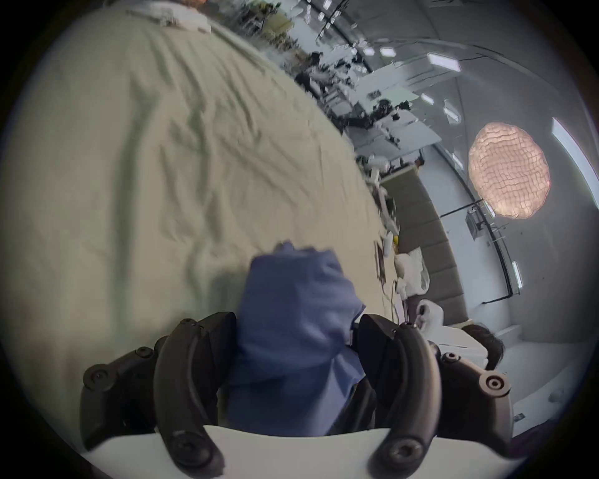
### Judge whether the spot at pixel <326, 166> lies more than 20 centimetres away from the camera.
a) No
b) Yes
b

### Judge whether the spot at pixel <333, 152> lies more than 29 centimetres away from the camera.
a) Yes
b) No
a

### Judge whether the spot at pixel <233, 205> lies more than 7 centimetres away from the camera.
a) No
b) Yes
b

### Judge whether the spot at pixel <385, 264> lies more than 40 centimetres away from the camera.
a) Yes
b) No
a

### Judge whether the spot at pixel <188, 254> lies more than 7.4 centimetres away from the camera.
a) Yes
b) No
a

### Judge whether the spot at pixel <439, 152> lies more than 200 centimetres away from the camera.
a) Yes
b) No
a

